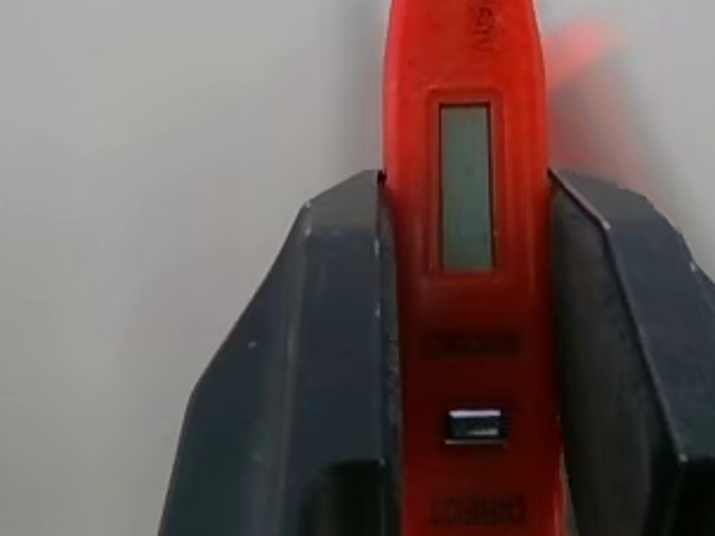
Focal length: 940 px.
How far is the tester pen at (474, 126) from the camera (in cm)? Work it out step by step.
Actual size ~ 1.5 cm
Edges: (385, 129), (546, 124)
Apparent size = sqrt((546 - 385)**2 + (129 - 124)**2) = 161 px
Depth = focal length * actual size / apparent size = 940 * 1.5 / 161 = 8.8 cm
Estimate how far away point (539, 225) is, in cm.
8.7
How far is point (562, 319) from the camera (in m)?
0.084
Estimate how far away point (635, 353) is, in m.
0.066
